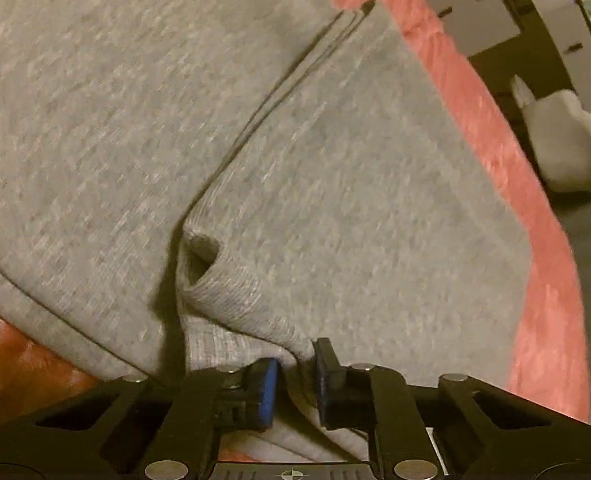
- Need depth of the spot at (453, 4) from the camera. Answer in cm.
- Looks like 119.4cm.
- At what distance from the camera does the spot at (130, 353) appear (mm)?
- Around 130mm.
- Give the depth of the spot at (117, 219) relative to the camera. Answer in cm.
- Maybe 13.4cm.
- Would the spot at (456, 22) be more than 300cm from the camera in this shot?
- No.
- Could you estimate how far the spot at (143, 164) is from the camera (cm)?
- 14.3cm.
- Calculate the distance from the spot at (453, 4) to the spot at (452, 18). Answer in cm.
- It's about 5.5cm.
